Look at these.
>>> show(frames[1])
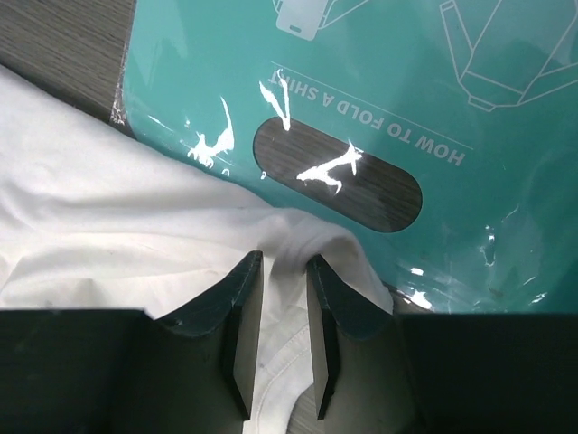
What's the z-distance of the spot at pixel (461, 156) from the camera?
14.2 cm
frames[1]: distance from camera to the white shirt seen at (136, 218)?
19.1 cm
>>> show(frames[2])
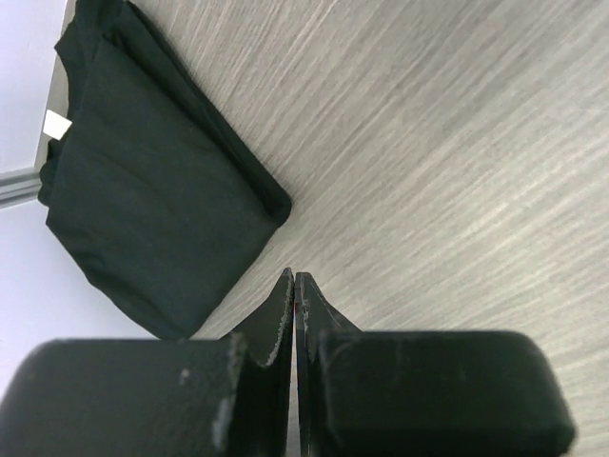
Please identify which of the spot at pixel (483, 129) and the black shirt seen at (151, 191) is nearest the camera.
the spot at pixel (483, 129)
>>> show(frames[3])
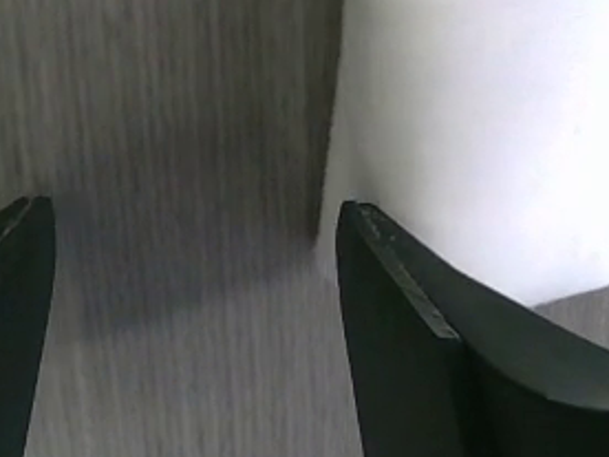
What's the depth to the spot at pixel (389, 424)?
11.4 cm
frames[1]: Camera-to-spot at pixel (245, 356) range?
9.0 cm
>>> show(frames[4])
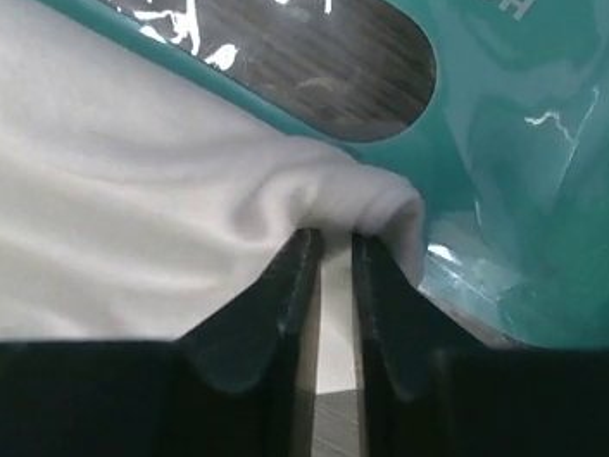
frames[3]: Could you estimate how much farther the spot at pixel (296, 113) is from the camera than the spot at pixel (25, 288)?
3.7 cm
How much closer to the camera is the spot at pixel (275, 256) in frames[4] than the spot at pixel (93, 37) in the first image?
6.9 cm
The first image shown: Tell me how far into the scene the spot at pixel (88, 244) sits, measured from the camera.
20.8 cm
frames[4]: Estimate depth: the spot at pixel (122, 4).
13.2 cm
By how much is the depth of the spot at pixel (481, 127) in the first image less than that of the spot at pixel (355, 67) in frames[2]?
9.5 cm
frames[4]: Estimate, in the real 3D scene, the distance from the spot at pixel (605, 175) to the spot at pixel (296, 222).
6.5 cm
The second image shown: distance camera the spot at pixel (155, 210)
33.4 cm
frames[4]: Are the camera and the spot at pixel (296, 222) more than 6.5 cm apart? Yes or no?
yes
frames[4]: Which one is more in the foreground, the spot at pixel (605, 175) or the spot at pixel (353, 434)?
the spot at pixel (605, 175)
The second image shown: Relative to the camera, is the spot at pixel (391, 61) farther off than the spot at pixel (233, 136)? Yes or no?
no
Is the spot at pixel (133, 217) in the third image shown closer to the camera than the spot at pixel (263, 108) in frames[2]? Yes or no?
yes
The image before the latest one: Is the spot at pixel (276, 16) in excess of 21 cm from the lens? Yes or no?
no
